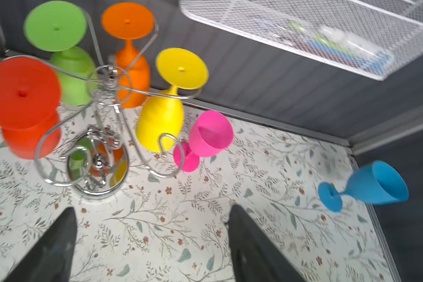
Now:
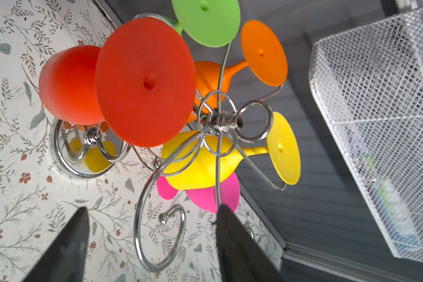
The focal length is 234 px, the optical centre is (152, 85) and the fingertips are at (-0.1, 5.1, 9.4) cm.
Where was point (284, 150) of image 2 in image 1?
[185, 69]
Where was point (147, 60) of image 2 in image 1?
[12, 84]
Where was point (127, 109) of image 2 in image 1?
[21, 114]
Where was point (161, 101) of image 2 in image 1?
[35, 97]
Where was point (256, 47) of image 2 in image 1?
[121, 20]
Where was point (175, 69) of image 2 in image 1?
[34, 76]
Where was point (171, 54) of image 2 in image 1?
[25, 70]
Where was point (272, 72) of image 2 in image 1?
[141, 27]
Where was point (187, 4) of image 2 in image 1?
[41, 34]
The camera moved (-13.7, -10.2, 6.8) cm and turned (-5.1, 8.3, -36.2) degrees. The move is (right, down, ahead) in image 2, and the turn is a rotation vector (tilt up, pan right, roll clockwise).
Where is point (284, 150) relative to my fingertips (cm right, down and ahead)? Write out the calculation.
Same point in image 1: (185, 69)
Lens distortion: small
Without the rotation = (185, 69) rotated by (5.1, -8.3, 36.2) degrees = (163, 62)
Parallax in x = 163 − 284 = -121 px
Pixels from centre = 163 − 152 = 11 px
Depth = (focal length × move right − pixels from centre × move ahead) / parallax = (234 × (-13.7) − 11 × 6.8) / (-121) = (-3205.8 − 74.8) / (-121) = -3280.6 / (-121) = 27.1 cm
Right of the camera ≈ 15.3 cm
Down from the camera ≈ 6.9 cm
Offset = (right, down, depth) − fingertips = (15.3, 6.9, 27.1) − (-0.1, 5.1, 9.4) = (15.4, 1.8, 17.7) cm
If I closed now, would that point be between the fingertips? no
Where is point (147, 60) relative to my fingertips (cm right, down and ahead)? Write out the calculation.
Same point in image 1: (12, 84)
Lens distortion: small
Without the rotation = (12, 84) rotated by (5.1, -8.3, 36.2) degrees = (-1, -41)
Parallax in x = -1 − 147 = -148 px
Pixels from centre = -1 − 152 = -153 px
Depth = (focal length × move right − pixels from centre × move ahead) / parallax = (234 × (-13.7) − (-153) × 6.8) / (-148) = (-3205.8 − (-1040.4)) / (-148) = -2165.4 / (-148) = 14.6 cm
Right of the camera = (x − centre x) × depth / focal length = (147 − 152) × 14.6 / 234 = -0.3 cm
Down from the camera = (y − centre y) × depth / focal length = (60 − 85) × 14.6 / 234 = -1.6 cm
Offset = (right, down, depth) − fingertips = (-0.3, -1.6, 14.6) − (-0.1, 5.1, 9.4) = (-0.2, -6.7, 5.2) cm
If I closed now, would that point be between the fingertips? no
